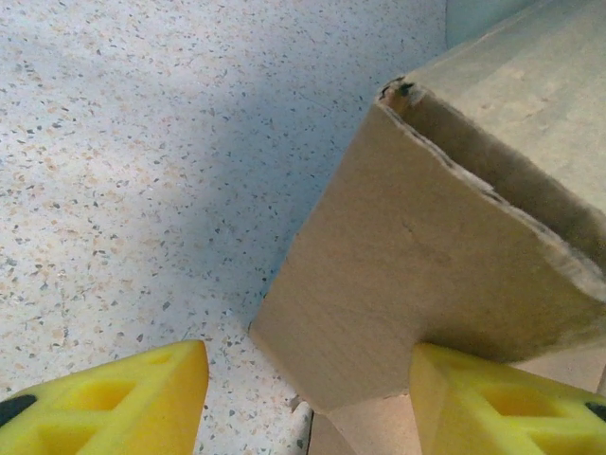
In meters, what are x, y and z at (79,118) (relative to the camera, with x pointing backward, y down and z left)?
(-0.201, -0.060, 0.123)

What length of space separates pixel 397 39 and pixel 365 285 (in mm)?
327

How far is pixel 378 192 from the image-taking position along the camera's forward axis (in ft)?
0.24

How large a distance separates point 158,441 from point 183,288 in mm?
129

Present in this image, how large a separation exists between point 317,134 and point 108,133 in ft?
0.44

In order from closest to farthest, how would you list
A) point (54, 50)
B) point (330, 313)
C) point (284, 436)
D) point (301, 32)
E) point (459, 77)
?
point (459, 77), point (330, 313), point (284, 436), point (54, 50), point (301, 32)

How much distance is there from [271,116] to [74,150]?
0.12 metres

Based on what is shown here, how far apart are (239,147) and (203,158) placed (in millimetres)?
25

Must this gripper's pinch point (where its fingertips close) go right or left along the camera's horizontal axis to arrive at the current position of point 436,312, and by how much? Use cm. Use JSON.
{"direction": "right", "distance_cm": 2.8}

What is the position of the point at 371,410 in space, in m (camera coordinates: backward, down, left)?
(-0.206, 0.103, -0.039)

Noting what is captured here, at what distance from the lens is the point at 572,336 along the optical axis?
0.200 feet

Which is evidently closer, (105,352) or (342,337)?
(342,337)

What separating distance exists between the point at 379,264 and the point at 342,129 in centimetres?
20.7

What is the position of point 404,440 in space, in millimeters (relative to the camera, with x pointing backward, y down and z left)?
(-207, 121, -58)

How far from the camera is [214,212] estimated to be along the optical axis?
0.696ft

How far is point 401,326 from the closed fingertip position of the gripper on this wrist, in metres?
0.03

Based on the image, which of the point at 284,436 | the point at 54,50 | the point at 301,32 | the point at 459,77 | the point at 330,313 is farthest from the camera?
the point at 301,32

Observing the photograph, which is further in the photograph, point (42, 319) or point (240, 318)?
point (240, 318)

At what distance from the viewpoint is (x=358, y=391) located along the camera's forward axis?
0.452 ft

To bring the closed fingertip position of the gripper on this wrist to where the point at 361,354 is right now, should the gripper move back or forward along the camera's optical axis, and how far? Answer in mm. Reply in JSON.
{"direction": "forward", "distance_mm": 24}

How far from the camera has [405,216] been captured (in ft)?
0.24

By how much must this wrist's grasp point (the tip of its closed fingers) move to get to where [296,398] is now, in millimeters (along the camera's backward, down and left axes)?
(-100, 56, 4)

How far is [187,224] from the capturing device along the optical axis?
204 mm

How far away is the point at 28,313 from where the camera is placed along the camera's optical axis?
16.1 cm

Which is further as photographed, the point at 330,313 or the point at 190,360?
the point at 330,313

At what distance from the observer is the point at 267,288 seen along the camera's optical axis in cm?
20.8

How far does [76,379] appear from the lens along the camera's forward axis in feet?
0.23
